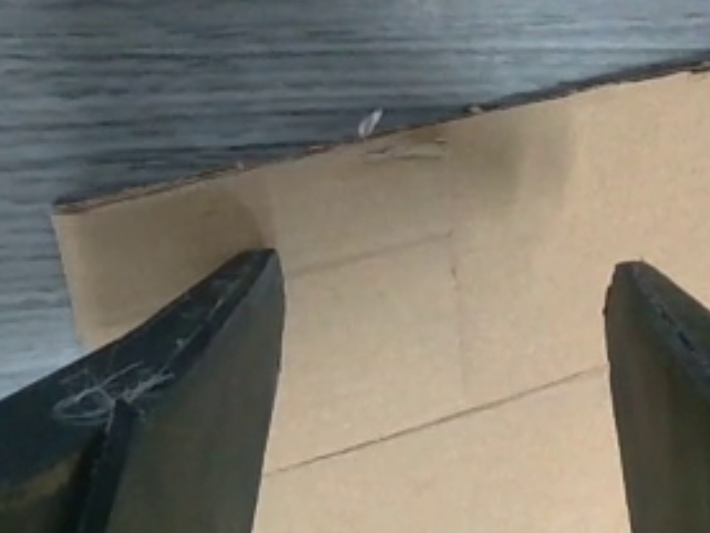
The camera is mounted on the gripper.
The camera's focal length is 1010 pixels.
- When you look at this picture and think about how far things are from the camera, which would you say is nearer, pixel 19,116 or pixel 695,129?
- Pixel 19,116.
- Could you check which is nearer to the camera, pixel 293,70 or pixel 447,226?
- Pixel 293,70.
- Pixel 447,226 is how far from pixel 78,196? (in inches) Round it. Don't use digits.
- Two inches.
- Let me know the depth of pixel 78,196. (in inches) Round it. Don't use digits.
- Six inches.
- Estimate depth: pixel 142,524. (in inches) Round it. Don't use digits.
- Four inches.
